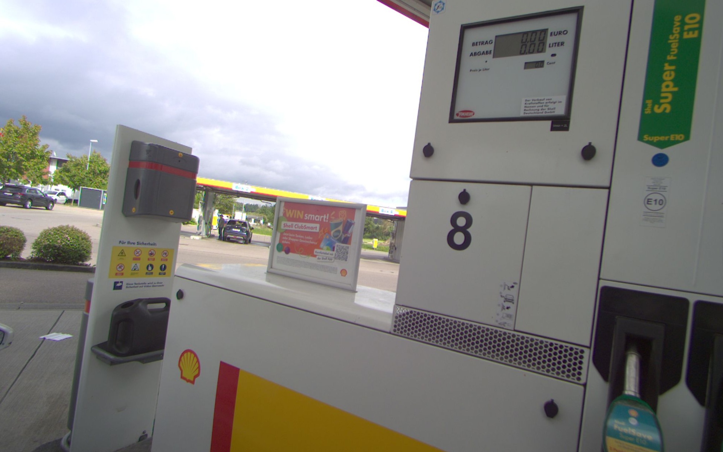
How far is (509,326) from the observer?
8.79 metres

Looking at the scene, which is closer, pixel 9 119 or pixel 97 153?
pixel 9 119

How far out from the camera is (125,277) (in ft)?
26.2

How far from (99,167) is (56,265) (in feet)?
166

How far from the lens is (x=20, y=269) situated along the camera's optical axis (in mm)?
7367

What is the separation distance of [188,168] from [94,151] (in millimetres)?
58731

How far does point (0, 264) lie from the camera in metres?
7.32

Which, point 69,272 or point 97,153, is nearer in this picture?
point 69,272

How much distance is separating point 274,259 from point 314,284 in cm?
627

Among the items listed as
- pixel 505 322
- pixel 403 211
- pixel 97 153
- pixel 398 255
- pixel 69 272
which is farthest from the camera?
pixel 97 153

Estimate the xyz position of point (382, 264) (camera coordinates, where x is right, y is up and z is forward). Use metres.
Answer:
(1.26, -1.80, 24.07)

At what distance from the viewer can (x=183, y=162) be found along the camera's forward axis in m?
2.01

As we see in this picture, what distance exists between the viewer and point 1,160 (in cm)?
3119

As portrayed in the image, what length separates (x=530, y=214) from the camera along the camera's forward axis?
24575 mm

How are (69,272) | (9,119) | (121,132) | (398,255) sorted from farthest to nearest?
(9,119) → (398,255) → (69,272) → (121,132)

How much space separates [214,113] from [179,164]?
487mm

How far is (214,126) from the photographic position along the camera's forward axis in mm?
2088

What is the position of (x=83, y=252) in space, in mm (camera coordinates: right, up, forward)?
(-6176, -349, 8200)

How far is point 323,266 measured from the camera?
18.0 m

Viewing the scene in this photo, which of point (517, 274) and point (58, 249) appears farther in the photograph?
point (517, 274)

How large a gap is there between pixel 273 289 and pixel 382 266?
14821 millimetres

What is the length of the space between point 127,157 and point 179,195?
0.97 feet

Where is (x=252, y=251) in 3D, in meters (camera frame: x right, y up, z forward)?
(-6.22, -0.84, 20.84)
